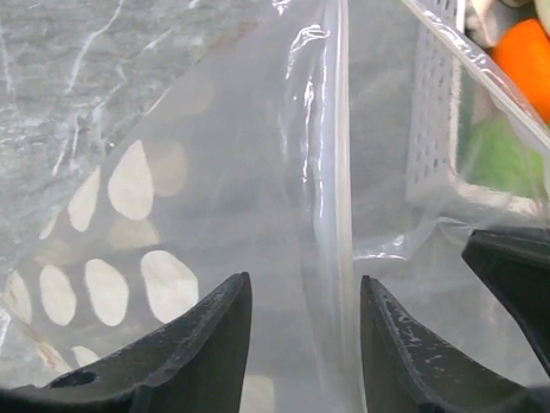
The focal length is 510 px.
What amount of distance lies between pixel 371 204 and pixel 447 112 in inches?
3.55

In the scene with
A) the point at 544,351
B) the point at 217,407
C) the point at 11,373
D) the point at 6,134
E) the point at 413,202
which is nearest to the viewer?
the point at 217,407

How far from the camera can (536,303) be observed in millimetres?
143

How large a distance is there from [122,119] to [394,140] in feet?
0.635

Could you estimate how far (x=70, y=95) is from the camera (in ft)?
1.141

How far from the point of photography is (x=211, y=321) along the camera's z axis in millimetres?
105

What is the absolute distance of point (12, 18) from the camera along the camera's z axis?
0.351m

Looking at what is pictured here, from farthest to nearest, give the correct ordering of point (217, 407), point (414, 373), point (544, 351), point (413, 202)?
point (413, 202)
point (544, 351)
point (217, 407)
point (414, 373)

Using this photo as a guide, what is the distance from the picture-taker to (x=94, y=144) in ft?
1.128

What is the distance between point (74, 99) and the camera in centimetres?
34.8

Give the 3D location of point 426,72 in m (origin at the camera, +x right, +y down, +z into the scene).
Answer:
(0.113, -0.099, 0.374)

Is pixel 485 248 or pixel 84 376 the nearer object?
pixel 84 376

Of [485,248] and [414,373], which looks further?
[485,248]

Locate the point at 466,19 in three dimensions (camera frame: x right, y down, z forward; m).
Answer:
(0.140, -0.136, 0.365)

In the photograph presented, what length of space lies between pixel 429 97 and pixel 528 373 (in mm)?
220

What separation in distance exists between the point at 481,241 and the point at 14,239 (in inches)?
10.94

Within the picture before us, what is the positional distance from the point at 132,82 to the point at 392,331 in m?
0.305

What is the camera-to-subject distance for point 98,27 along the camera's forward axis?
1.182 feet

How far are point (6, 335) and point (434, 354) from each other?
0.296 meters

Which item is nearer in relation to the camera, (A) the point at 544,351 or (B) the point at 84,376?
(B) the point at 84,376

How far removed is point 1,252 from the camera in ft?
1.052

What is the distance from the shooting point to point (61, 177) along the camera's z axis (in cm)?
33.6

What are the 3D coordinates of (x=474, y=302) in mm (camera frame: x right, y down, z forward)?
(151, 72, 370)
